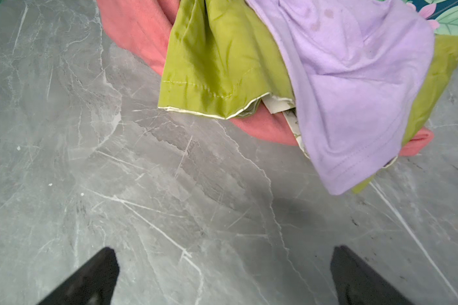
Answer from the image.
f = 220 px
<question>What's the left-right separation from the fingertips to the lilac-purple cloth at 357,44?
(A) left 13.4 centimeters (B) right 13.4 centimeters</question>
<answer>B</answer>
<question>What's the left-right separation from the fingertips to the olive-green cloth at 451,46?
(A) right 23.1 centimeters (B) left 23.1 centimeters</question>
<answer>A</answer>
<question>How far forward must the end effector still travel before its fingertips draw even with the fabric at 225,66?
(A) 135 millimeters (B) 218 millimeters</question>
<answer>A</answer>
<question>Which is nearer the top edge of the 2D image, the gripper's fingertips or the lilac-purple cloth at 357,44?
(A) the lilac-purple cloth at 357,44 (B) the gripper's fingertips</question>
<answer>A</answer>
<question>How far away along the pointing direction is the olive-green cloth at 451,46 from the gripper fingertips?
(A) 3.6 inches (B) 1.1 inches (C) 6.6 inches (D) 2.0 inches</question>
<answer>C</answer>
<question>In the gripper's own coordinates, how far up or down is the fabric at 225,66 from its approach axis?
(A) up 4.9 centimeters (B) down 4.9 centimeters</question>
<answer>A</answer>
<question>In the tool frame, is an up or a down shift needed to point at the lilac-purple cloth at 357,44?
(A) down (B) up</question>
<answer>B</answer>
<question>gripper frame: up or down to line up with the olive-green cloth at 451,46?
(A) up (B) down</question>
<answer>A</answer>
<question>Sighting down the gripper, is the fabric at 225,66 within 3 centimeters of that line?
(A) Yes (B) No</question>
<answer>B</answer>
